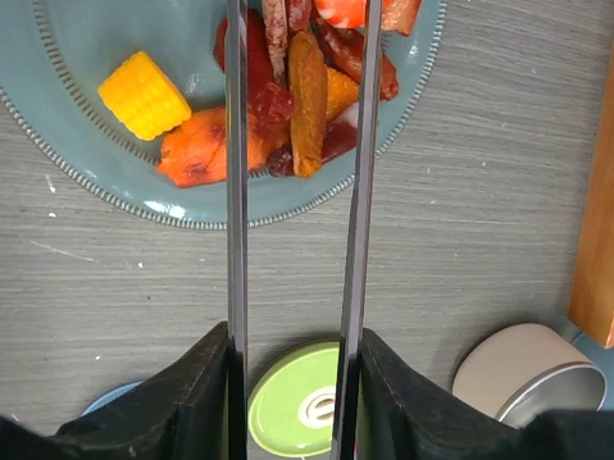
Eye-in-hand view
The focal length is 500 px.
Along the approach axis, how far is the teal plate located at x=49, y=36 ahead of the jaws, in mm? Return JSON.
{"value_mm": 133}
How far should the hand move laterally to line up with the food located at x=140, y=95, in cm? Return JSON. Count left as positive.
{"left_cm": 6.6}
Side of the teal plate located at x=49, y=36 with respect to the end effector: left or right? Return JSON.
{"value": "left"}
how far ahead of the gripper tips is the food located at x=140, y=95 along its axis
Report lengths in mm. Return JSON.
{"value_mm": 114}
